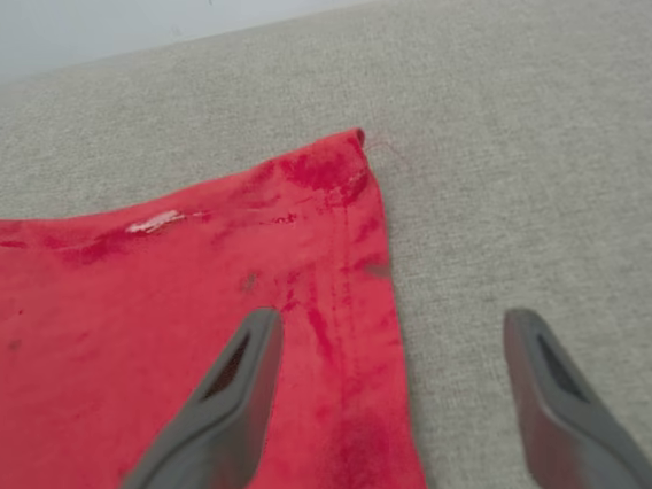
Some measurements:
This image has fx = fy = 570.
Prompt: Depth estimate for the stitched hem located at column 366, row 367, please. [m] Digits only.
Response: 0.145

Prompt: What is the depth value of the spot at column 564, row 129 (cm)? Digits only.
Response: 20.3

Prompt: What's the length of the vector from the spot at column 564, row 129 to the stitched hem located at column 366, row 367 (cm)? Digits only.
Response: 12.2

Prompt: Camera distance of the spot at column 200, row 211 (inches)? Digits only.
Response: 7.9

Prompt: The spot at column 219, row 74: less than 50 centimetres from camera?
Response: yes

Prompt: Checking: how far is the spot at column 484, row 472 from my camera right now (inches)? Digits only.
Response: 4.8

